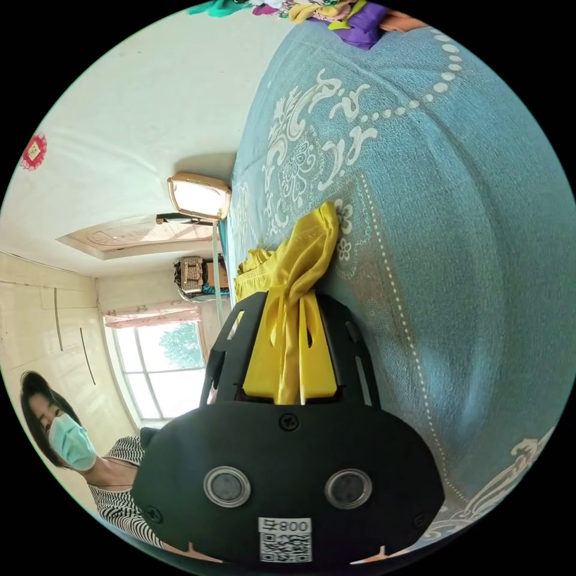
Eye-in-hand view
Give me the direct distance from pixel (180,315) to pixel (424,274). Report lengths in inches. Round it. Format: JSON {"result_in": 158}
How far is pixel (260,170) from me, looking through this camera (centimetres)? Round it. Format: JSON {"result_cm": 38}
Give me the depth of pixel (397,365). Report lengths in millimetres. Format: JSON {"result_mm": 109}
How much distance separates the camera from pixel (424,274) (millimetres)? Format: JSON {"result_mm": 88}
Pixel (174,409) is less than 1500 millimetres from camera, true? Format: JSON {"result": false}
